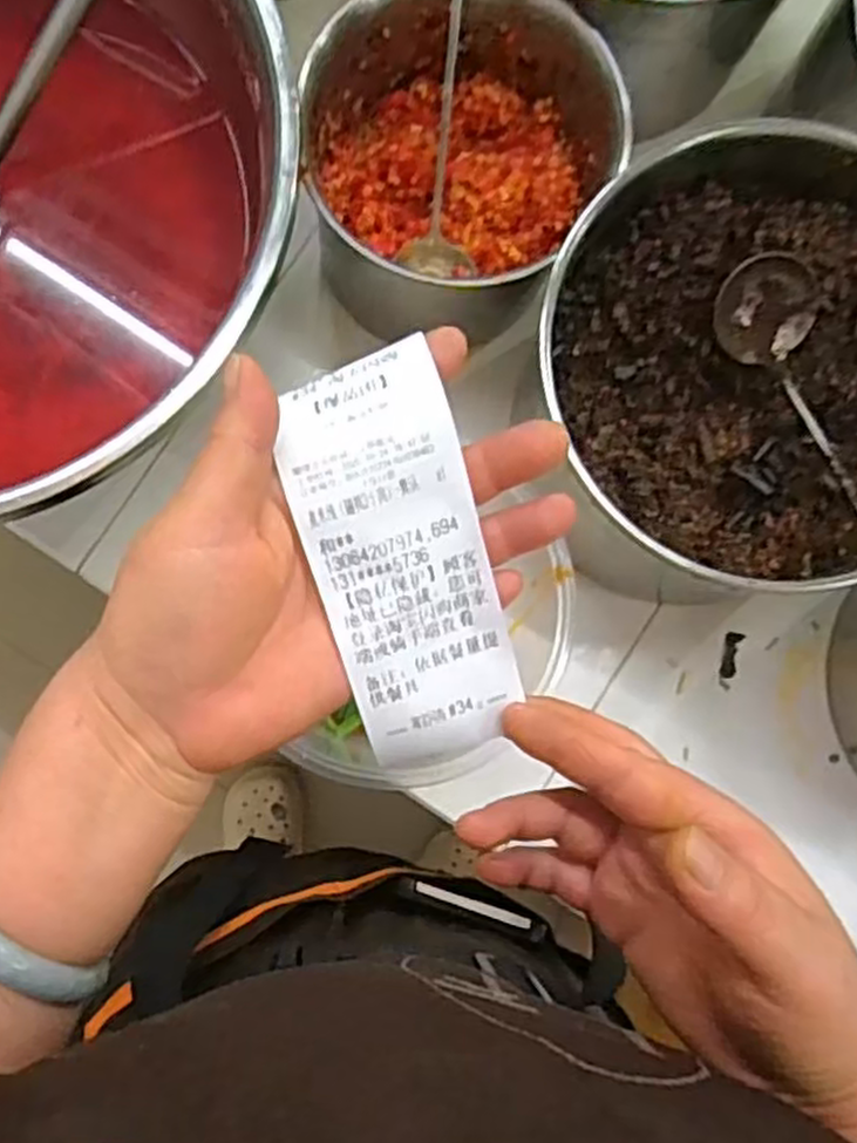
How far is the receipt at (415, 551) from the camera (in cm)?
29.0
